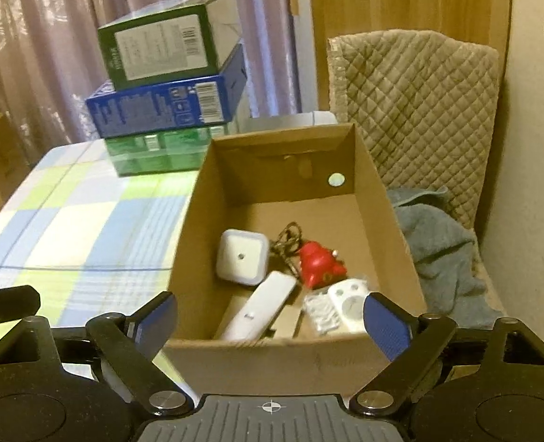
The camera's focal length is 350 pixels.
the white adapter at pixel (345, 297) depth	36.5 centimeters
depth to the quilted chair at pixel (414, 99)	71.5 centimeters
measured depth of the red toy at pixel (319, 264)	41.6 centimeters
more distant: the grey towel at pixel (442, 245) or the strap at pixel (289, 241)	The grey towel
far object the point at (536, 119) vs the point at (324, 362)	The point at (536, 119)
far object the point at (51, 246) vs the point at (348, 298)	The point at (51, 246)
